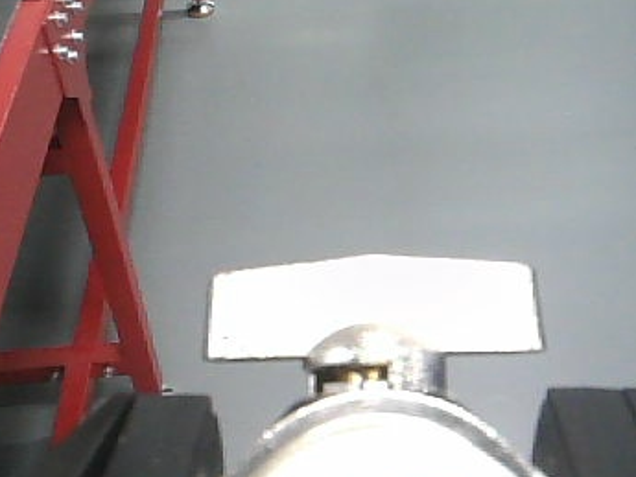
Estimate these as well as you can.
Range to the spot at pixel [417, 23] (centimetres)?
About 241.3 centimetres.
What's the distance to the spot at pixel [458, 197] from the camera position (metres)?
About 1.917 metres.
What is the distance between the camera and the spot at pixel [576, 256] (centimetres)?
About 176.0 centimetres.
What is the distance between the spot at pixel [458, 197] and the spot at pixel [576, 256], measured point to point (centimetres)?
About 28.6 centimetres.
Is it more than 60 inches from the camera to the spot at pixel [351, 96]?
Yes.
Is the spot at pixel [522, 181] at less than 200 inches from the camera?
Yes.
